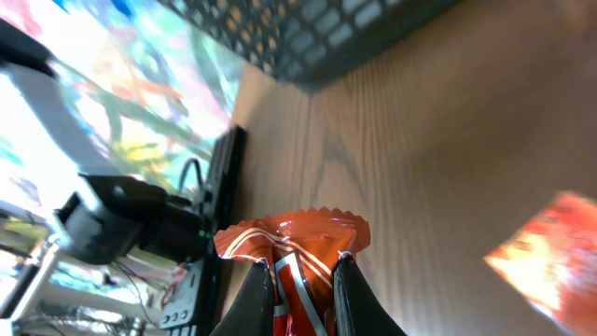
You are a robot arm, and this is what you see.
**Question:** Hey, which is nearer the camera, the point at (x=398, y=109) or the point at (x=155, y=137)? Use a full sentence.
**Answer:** Between the point at (x=398, y=109) and the point at (x=155, y=137), the lens is nearest to the point at (x=398, y=109).

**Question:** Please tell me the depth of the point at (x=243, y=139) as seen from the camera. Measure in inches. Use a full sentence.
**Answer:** Looking through the camera, the point at (x=243, y=139) is about 19.9 inches away.

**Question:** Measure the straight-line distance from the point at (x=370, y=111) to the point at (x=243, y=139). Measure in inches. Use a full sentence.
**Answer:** distance from the point at (x=370, y=111) to the point at (x=243, y=139) is roughly 9.9 inches

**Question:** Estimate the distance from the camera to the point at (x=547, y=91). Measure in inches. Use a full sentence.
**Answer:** The distance from the camera to the point at (x=547, y=91) is 7.9 inches.

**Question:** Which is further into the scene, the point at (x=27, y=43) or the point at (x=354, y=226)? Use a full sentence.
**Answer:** Of the point at (x=27, y=43) and the point at (x=354, y=226), the more remote from the camera is the point at (x=27, y=43).

